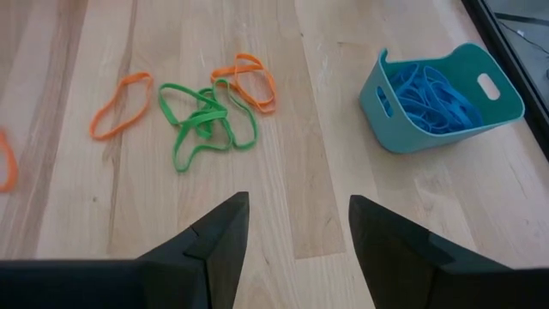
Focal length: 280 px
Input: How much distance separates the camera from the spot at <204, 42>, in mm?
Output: 301 millimeters
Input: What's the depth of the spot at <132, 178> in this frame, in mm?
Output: 226 millimeters
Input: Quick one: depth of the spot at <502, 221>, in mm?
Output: 292 millimeters
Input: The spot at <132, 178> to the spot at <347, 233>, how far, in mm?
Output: 190 millimeters
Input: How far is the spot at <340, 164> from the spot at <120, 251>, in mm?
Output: 204 millimeters
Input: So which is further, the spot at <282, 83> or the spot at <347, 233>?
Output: the spot at <282, 83>
